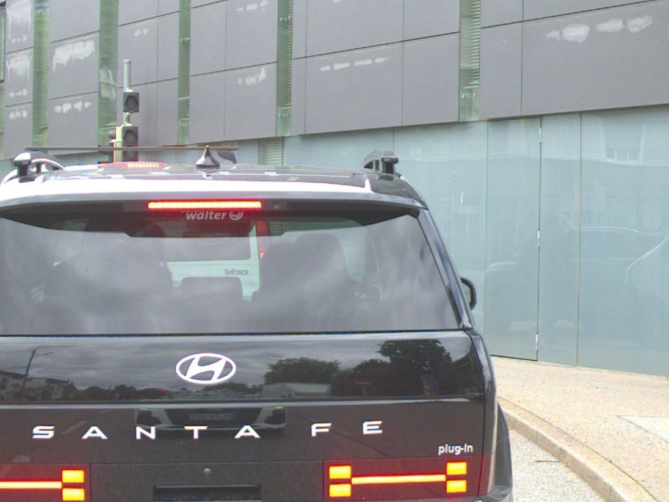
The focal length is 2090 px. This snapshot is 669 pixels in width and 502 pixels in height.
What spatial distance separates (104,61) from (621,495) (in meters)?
27.8

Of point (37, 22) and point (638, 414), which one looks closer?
point (638, 414)

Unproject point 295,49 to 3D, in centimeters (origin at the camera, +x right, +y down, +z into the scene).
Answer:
(-57, -290, 3028)

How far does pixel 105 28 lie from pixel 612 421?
24.3 meters

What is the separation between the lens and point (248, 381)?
5607 mm

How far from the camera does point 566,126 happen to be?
23666 millimetres

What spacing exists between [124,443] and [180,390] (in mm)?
273

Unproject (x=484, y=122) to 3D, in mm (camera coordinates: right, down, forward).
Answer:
(1808, -1529, 25087)

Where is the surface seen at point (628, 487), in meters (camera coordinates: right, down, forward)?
(1.58, 1.26, 11.21)

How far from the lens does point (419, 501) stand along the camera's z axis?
19.3 ft

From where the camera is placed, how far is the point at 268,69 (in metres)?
31.2

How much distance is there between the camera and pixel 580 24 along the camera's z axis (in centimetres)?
2295

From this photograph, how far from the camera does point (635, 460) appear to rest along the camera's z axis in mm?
12558

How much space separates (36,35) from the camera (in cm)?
4227

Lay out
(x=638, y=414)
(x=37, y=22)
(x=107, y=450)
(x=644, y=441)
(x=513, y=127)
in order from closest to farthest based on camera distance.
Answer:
(x=107, y=450)
(x=644, y=441)
(x=638, y=414)
(x=513, y=127)
(x=37, y=22)

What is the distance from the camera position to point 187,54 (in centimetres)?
3417

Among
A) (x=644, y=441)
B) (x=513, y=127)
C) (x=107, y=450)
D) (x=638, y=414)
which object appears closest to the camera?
(x=107, y=450)

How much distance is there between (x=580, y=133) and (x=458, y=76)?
279 centimetres

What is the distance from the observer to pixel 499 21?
80.9 ft

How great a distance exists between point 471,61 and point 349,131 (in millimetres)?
3610

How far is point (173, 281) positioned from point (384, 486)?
2.18 metres
